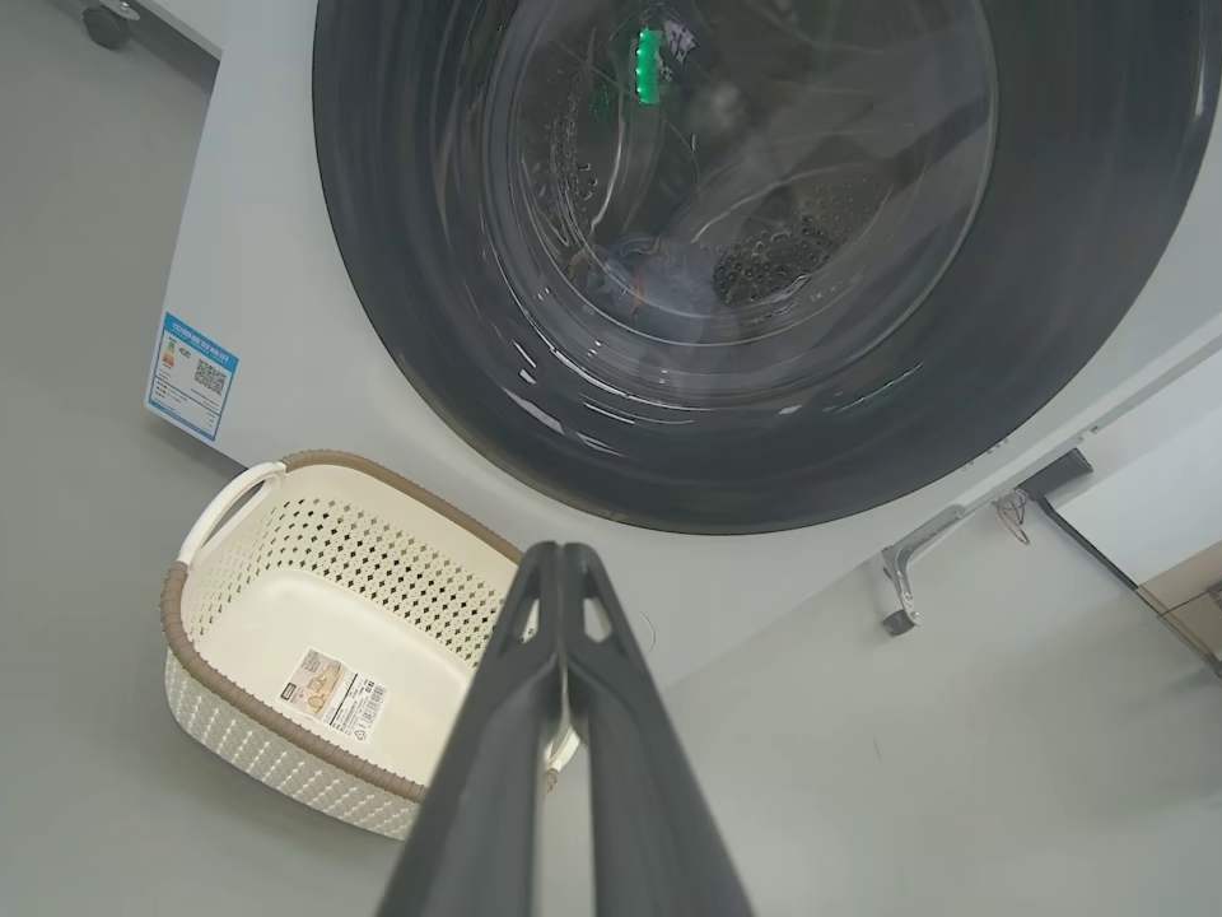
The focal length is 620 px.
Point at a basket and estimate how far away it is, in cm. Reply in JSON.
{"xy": [335, 594], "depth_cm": 56.8}
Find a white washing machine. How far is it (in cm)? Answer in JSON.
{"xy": [714, 271], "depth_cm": 44.9}
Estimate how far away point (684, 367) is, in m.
0.470
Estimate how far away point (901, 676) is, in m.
1.138
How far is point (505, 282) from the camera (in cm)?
44.2
